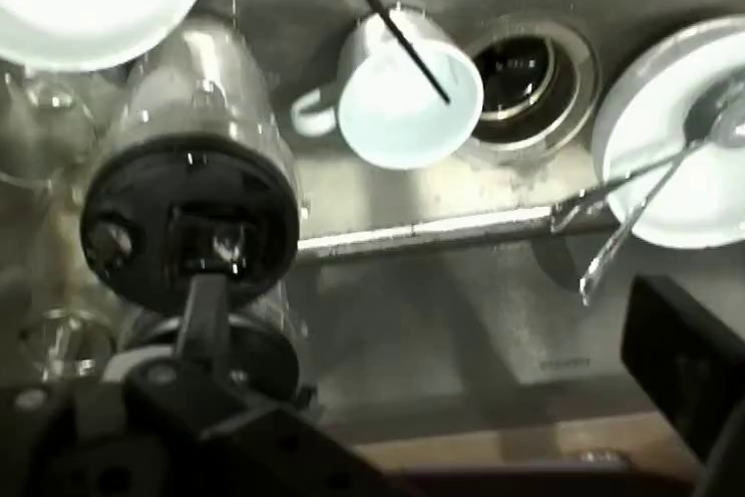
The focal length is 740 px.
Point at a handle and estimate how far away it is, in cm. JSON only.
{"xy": [590, 281], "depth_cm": 53.0}
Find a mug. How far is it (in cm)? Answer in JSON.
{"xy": [380, 102], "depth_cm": 47.6}
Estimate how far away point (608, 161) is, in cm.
53.5
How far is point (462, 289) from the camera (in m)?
0.558
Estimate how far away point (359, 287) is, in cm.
58.6
